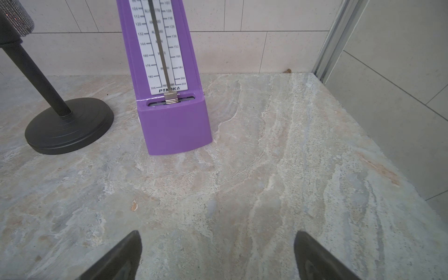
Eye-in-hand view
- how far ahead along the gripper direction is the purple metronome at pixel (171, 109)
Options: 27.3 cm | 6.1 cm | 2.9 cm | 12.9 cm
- 12.9 cm
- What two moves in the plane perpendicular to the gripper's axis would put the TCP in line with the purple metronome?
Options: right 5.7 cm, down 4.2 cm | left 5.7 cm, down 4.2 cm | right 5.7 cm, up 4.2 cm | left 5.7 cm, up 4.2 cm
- left 5.7 cm, up 4.2 cm
